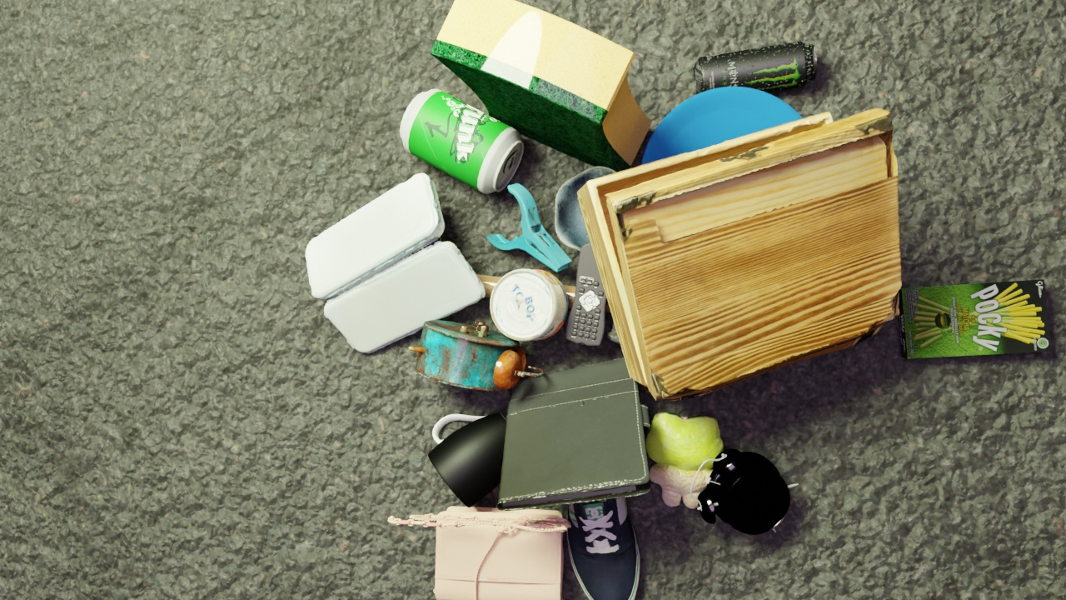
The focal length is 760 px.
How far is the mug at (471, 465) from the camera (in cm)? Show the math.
Opposite edges: (468, 415), (468, 506)
Actual size ≈ 11.2 cm
Size in pixels = 506 - 415 = 91 px
Distance = focal length · actual size / size in pixels = 760 · 11.2 / 91 = 93.5 cm
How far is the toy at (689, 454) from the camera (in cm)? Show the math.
Opposite edges: (690, 417), (690, 508)
Actual size ≈ 10.9 cm
Size in pixels = 508 - 417 = 91 px
Distance = focal length · actual size / size in pixels = 760 · 10.9 / 91 = 91.0 cm
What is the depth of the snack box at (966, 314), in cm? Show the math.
Opposite edges: (902, 324), (1047, 315)
Actual size ≈ 16.6 cm
Size in pixels = √((1047 - 902)² + (324 - 315)²) = 145 px
Distance = focal length · actual size / size in pixels = 760 · 16.6 / 145 = 87.0 cm
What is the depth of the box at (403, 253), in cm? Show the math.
Opposite edges: (324, 317), (460, 250)
Actual size ≈ 18.8 cm
Size in pixels = √((460 - 324)² + (317 - 250)²) = 152 px
Distance = focal length · actual size / size in pixels = 760 · 18.8 / 152 = 94.0 cm
